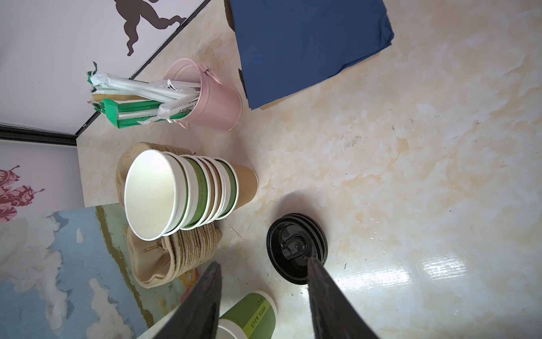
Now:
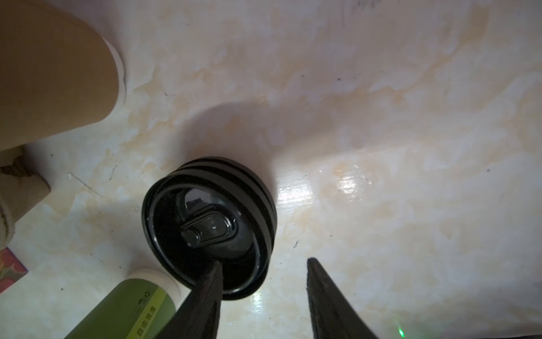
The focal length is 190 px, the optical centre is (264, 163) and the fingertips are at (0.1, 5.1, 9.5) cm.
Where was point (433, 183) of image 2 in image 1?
[418, 221]
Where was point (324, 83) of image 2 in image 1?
[340, 176]
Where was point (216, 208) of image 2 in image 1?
[297, 236]
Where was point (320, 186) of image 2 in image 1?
[350, 227]
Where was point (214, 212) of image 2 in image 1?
[297, 238]
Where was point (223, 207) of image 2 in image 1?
[300, 235]
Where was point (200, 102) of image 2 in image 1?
[287, 190]
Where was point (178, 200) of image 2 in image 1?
[280, 233]
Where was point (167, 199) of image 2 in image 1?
[276, 232]
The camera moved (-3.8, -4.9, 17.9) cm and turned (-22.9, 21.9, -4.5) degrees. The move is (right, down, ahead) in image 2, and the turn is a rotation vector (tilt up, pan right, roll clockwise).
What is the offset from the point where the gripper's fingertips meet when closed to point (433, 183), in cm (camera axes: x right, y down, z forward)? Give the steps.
In image 1: (418, 221)
Lens distortion: small
With the camera's turn undone = (418, 221) rotated by (22.9, -21.9, 4.5) degrees = (318, 146)
Parallax in x = 318 - 433 = -115 px
Pixels from centre = 318 - 264 = 54 px
Depth = (focal length * move right - pixels from centre * move ahead) / parallax = (190 * (-3.8) - 54 * 17.9) / (-115) = (-722 - 966.6) / (-115) = -1688.6 / (-115) = 14.7 cm
Right of the camera = (x - centre x) * depth / focal length = (433 - 264) * 14.7 / 190 = 13.1 cm
Down from the camera = (y - centre y) * depth / focal length = (183 - 163) * 14.7 / 190 = 1.5 cm
Offset = (right, down, depth) - fingertips = (13.1, 1.5, 14.7) - (0.1, 5.1, 9.5) = (13.0, -3.6, 5.2) cm
If I closed now, would that point be between the fingertips? no
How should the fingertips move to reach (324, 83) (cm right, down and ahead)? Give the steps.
In image 1: (340, 176)
Lens distortion: small
With the camera's turn undone = (340, 176) rotated by (22.9, -21.9, 4.5) degrees = (266, 102)
Parallax in x = 266 - 324 = -58 px
Pixels from centre = 266 - 264 = 2 px
Depth = (focal length * move right - pixels from centre * move ahead) / parallax = (190 * (-3.8) - 2 * 17.9) / (-58) = (-722 - 35.8) / (-58) = -757.8 / (-58) = 13.1 cm
Right of the camera ≈ 4.2 cm
Down from the camera ≈ -5.1 cm
Offset = (right, down, depth) - fingertips = (4.2, -5.1, 13.1) - (0.1, 5.1, 9.5) = (4.1, -10.2, 3.6) cm
If I closed now, would that point be between the fingertips? no
